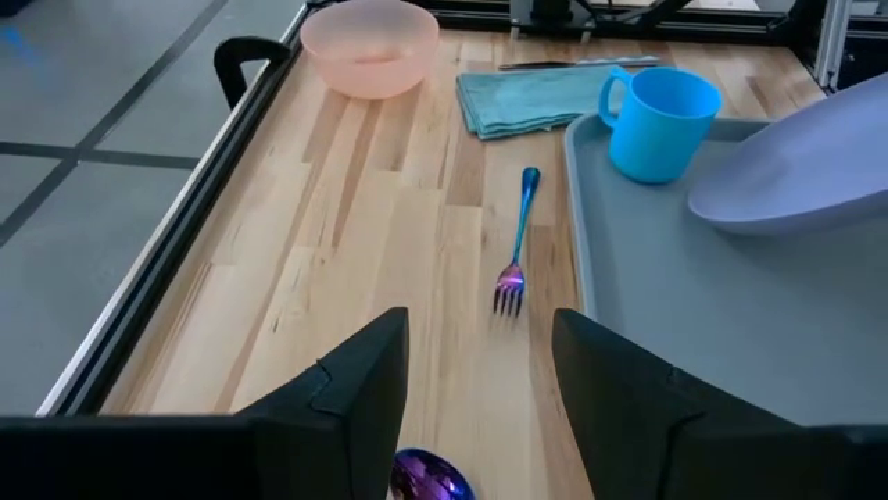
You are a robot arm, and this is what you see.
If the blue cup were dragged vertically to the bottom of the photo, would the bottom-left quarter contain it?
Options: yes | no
no
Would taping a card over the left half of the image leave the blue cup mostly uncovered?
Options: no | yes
yes
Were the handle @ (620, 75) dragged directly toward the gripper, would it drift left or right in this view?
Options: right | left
left
